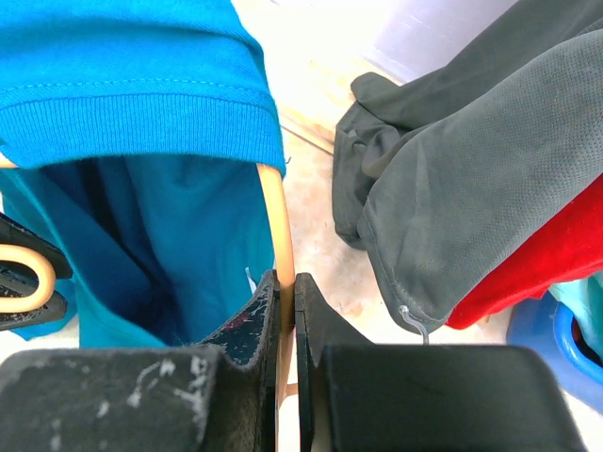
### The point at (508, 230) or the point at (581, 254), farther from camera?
The point at (581, 254) is the farther one.

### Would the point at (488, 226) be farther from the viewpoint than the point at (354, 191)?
No

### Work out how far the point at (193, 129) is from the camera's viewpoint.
Looks like 9.8 cm.

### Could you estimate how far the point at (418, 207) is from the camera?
I'd say 23.2 cm.

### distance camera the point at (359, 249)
Approximately 52.5 cm.

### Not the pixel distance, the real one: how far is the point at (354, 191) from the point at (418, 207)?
I'd say 30.3 cm.

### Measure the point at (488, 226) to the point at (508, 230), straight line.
~0.9 cm

